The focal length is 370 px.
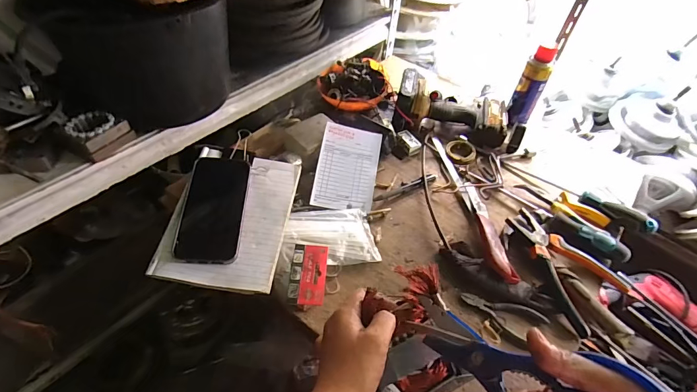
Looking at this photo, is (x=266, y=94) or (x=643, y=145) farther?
(x=643, y=145)

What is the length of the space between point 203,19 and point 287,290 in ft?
1.190

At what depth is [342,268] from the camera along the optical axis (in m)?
0.536

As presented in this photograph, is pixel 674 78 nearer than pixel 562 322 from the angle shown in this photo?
No

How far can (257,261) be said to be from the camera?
1.597ft

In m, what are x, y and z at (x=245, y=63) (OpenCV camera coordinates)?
(-0.198, -0.253, 0.712)

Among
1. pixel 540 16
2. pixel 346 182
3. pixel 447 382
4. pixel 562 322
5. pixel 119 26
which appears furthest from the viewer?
pixel 540 16

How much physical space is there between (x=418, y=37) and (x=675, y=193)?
0.683m

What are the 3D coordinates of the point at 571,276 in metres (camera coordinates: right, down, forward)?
(0.318, 0.115, 0.531)

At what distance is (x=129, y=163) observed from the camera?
556 mm

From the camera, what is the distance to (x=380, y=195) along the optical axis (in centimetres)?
62.8

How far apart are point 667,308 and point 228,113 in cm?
91.3

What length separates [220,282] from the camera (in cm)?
46.6

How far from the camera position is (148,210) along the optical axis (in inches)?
26.58

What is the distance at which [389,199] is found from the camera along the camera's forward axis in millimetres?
626

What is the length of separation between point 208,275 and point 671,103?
0.959 metres

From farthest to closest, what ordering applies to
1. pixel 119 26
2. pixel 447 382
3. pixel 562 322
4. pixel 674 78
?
1. pixel 674 78
2. pixel 562 322
3. pixel 119 26
4. pixel 447 382

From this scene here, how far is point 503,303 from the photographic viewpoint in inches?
20.06

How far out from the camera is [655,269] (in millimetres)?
779

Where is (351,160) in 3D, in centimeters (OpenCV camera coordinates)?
(0.5, -6.1, 62.9)

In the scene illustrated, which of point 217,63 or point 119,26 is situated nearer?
point 119,26

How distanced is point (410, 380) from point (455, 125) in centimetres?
55.2

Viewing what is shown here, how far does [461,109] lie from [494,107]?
65mm
